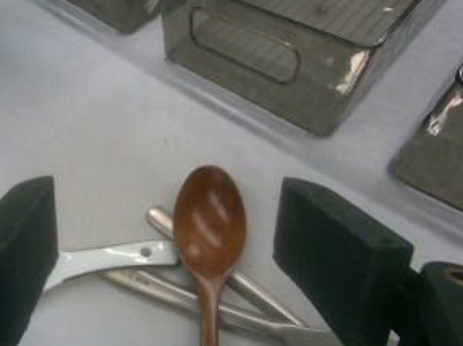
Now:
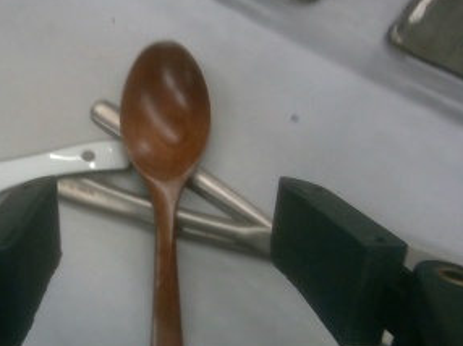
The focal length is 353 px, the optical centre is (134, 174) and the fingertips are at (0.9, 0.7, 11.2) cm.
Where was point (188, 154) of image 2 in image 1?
[228, 256]
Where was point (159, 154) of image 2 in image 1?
[204, 255]
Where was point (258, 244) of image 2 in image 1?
[287, 339]
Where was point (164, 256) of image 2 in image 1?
[208, 342]
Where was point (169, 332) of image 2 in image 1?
out of view
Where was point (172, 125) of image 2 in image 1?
[214, 231]
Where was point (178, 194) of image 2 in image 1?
[220, 290]
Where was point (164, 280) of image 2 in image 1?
out of view
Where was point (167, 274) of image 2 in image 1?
out of view
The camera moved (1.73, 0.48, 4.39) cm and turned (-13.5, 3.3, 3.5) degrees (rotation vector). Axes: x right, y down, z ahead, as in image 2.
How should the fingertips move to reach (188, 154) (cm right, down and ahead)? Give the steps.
Same point in image 1: (228, 256)
Lens distortion: small
Corrected for the turn = (228, 256) rotated by (13.5, -3.3, -3.5) degrees = (207, 166)
Disparity in x = 207 − 188 = 19 px
Pixels from centre = 207 − 134 = 73 px
Depth = (focal length × move right − pixels from centre × move ahead) ÷ disparity = (353 × 1.73 − 73 × 4.39) ÷ 19 = (610.69 − 320.47) ÷ 19 = 290.22 ÷ 19 = 15.3 cm
Right of the camera = (x − centre x) × depth ÷ focal length = (188 − 134) × 15.3 ÷ 353 = 2.3 cm
Down from the camera = (y − centre y) × depth ÷ focal length = (154 − 174) × 15.3 ÷ 353 = -0.9 cm
Offset = (right, down, depth) − fingertips = (2.3, -0.9, 15.3) − (0.9, 0.7, 11.2) = (1.4, -1.6, 4.1) cm
If I closed now, would that point be between the fingertips? no
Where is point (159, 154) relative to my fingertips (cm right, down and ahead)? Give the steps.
Same point in image 1: (204, 255)
Lens distortion: small
Corrected for the turn = (204, 255) rotated by (13.5, -3.3, -3.5) degrees = (184, 166)
Disparity in x = 184 − 159 = 25 px
Pixels from centre = 184 − 134 = 50 px
Depth = (focal length × move right − pixels from centre × move ahead) ÷ disparity = (353 × 1.73 − 50 × 4.39) ÷ 25 = (610.69 − 219.5) ÷ 25 = 391.19 ÷ 25 = 15.6 cm
Right of the camera = (x − centre x) × depth ÷ focal length = (159 − 134) × 15.6 ÷ 353 = 1.1 cm
Down from the camera = (y − centre y) × depth ÷ focal length = (154 − 174) × 15.6 ÷ 353 = -0.9 cm
Offset = (right, down, depth) − fingertips = (1.1, -0.9, 15.6) − (0.9, 0.7, 11.2) = (0.2, -1.6, 4.4) cm
If I closed now, would that point be between the fingertips? no
